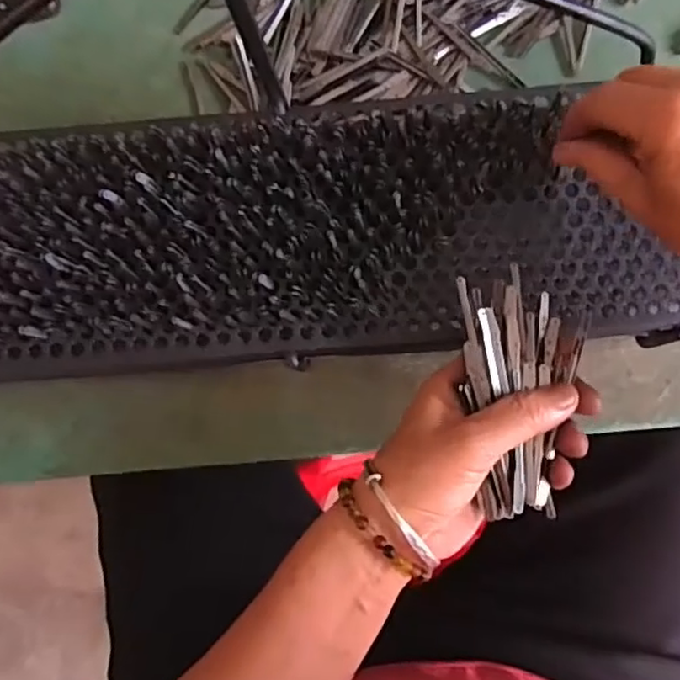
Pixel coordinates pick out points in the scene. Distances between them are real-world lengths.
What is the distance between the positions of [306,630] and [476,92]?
34.5 cm

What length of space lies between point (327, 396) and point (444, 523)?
0.141 metres

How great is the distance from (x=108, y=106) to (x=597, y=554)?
45.6cm

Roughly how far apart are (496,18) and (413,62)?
65mm

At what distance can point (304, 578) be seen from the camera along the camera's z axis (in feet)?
0.988

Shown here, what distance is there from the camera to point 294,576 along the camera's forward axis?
305 mm

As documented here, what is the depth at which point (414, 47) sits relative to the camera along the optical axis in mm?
436

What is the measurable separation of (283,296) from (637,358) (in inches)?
8.98

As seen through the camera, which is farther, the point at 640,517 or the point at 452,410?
the point at 640,517

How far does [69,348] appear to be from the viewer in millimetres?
374

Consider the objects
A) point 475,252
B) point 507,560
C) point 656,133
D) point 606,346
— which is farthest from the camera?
point 507,560

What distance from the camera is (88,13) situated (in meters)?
0.471

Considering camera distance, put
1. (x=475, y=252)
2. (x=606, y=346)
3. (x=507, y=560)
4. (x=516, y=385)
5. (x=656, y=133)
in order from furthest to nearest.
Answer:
(x=507, y=560)
(x=606, y=346)
(x=475, y=252)
(x=516, y=385)
(x=656, y=133)

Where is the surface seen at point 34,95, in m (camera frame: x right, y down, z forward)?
(-0.208, -0.168, 0.454)

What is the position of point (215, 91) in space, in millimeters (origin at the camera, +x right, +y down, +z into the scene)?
(-85, -173, 451)

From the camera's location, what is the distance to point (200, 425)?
441 mm

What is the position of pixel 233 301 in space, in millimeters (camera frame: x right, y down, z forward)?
(-58, -22, 365)

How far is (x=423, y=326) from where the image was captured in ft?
1.189

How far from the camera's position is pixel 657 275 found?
1.131 ft

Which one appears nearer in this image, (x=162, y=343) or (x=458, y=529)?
(x=458, y=529)

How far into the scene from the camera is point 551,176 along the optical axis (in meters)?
0.358

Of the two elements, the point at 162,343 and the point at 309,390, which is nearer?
the point at 162,343

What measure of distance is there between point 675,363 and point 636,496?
0.102 m
